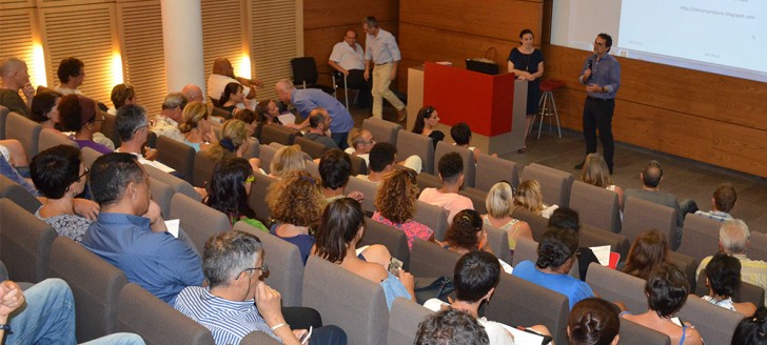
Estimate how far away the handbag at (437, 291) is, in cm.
449.2
